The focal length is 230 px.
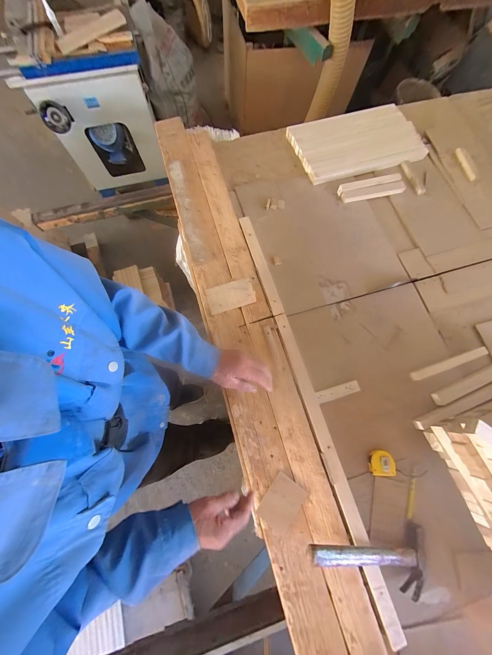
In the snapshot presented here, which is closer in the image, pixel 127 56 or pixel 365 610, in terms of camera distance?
pixel 365 610

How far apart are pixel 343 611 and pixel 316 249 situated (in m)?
0.855

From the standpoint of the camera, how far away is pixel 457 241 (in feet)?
2.372

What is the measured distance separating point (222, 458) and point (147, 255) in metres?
1.414

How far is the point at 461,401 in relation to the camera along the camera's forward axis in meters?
0.576

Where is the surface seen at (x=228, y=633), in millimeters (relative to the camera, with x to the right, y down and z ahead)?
(-41, 698, 517)

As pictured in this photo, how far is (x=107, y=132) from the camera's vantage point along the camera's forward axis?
1164 millimetres

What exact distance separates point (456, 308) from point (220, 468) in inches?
48.60

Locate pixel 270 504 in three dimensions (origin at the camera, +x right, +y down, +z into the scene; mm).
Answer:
(56, 399, 509)

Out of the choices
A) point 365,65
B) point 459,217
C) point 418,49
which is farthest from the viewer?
point 365,65

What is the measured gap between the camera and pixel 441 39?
4.057 feet

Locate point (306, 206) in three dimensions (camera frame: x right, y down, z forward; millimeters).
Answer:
(207, -411, 770)

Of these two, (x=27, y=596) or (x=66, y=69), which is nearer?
(x=27, y=596)

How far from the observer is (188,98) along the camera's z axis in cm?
139.2

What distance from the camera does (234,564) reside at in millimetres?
1068

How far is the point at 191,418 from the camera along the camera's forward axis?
1276 mm

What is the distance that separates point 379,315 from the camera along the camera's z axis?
2.184 feet

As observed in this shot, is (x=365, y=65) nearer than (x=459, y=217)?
No

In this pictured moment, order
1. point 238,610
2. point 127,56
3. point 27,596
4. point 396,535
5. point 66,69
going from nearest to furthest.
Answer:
point 27,596
point 396,535
point 238,610
point 66,69
point 127,56

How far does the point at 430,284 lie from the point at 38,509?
3.024 ft

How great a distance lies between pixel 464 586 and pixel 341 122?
1353 mm

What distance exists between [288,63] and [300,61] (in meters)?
0.076

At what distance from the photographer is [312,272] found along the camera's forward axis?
0.706m
